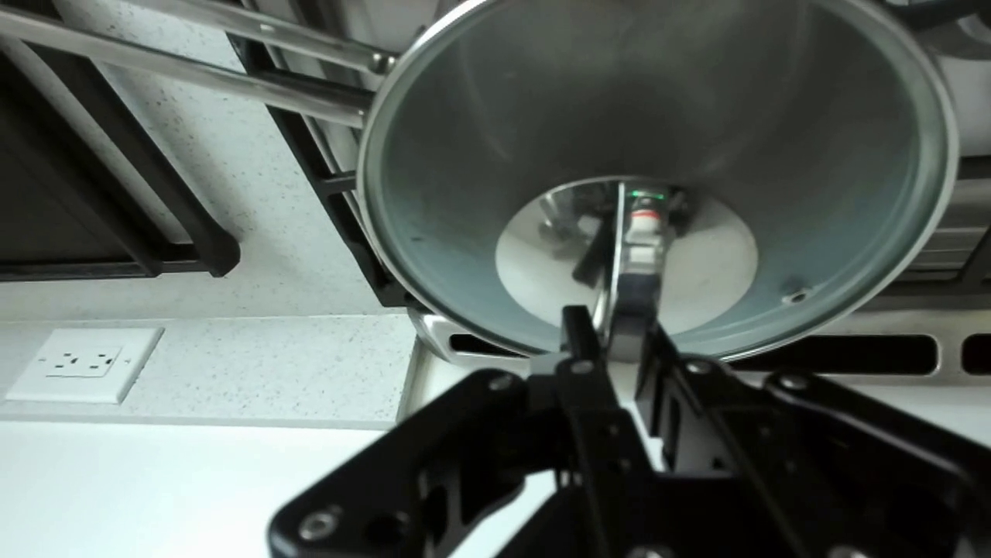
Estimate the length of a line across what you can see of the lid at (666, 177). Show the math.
Real size ≈ 16.3 cm
Edge pixels: (365, 177), (946, 177)
Apparent size = 946 − 365 = 581 px
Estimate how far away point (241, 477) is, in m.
0.448
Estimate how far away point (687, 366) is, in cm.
12.7
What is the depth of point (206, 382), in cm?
49.5
